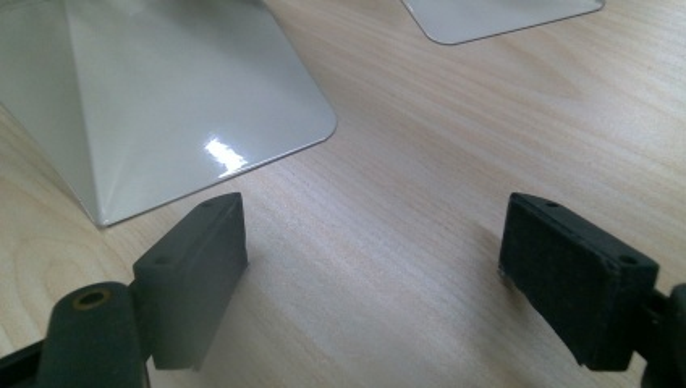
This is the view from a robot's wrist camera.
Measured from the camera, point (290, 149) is 124mm away.
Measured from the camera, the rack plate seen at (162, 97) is 137mm away.
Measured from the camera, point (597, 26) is 155mm away.
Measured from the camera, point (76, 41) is 154mm away.
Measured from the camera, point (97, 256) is 105mm away.
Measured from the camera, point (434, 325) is 95mm away.
